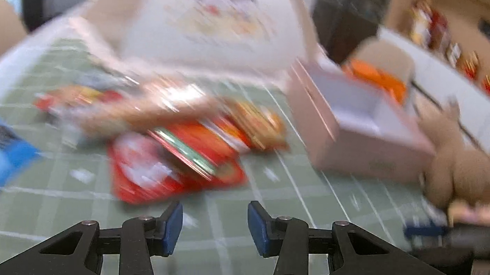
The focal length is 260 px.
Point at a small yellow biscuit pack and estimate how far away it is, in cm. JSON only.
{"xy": [261, 127], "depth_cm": 29.5}
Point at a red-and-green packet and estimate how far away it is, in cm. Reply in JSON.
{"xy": [198, 147], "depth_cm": 24.0}
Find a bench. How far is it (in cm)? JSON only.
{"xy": [39, 220], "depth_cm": 17.3}
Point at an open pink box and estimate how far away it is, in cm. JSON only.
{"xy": [362, 130], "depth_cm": 25.5}
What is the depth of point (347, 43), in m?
1.504
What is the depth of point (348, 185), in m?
0.280
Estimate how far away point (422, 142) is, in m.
0.306
